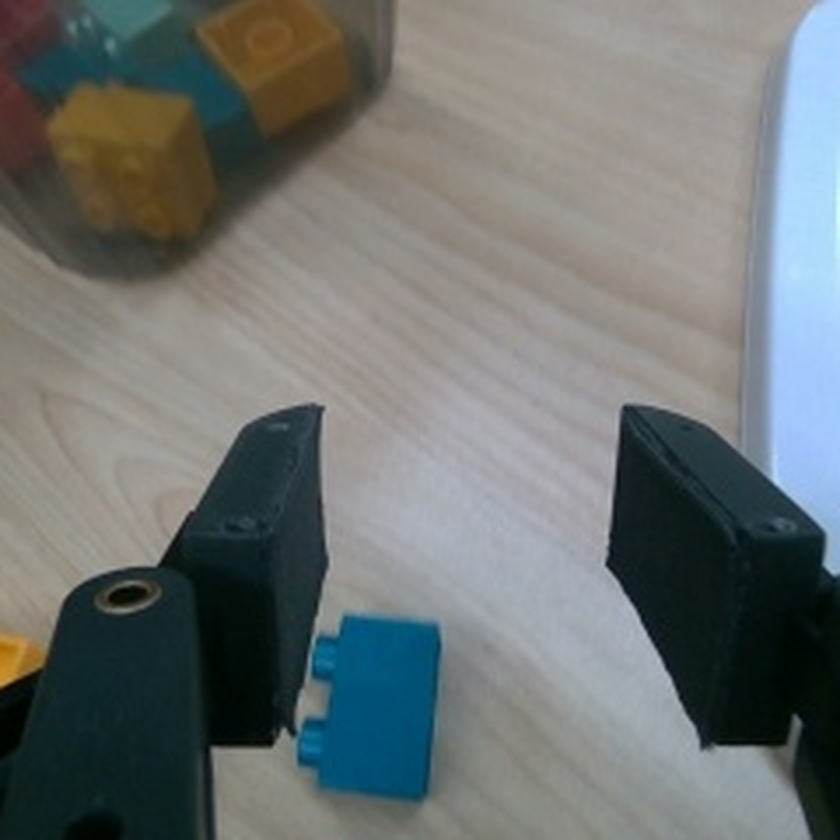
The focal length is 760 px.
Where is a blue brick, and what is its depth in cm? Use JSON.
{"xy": [379, 701], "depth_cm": 14.0}
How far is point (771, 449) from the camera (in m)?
0.16
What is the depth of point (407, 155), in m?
0.23
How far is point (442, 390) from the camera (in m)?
0.19
